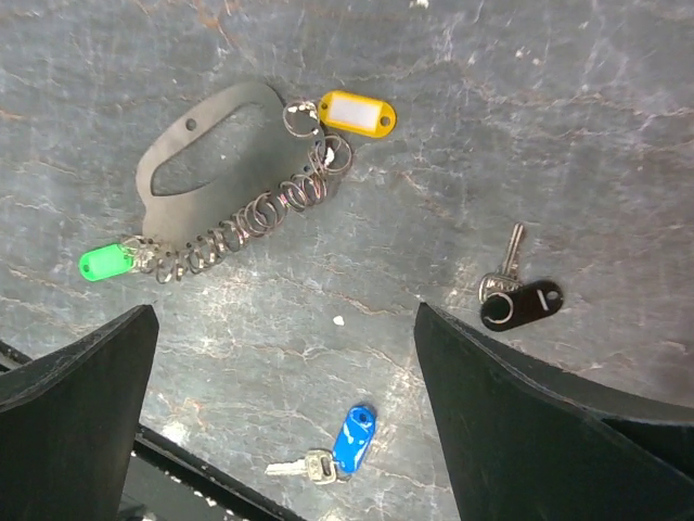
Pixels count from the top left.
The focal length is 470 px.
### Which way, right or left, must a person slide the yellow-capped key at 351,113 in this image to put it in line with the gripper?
Left.

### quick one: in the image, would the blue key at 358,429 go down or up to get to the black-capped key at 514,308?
Up.

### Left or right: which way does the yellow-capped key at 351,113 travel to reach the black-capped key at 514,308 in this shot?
Right.

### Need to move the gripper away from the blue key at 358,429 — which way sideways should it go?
Left.

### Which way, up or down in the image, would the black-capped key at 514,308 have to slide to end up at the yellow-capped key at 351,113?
Up.

